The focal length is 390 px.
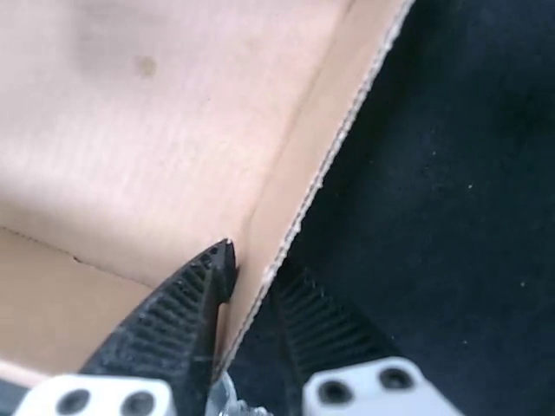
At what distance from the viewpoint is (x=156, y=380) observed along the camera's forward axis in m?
0.078

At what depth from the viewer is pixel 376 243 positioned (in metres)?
0.146

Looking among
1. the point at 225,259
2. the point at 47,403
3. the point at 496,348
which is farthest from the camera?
the point at 496,348

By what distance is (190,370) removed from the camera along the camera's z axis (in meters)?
0.085

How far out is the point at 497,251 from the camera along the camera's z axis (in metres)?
0.147

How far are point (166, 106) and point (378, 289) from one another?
0.103 meters

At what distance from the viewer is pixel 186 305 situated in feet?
0.337

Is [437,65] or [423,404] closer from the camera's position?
[423,404]

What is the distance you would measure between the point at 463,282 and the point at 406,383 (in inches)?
3.34

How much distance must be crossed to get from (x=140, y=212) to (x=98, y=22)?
66mm

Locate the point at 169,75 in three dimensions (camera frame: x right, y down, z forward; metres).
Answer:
(-0.035, -0.044, 0.135)

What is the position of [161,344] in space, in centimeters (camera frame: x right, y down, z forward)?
(-2.5, 3.2, 9.0)

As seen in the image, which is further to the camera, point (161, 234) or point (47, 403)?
point (161, 234)

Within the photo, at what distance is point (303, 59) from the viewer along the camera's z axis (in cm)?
13.3

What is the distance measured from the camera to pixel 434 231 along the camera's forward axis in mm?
145

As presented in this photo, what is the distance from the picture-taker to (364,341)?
9.0 centimetres

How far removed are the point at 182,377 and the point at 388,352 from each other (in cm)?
4.5
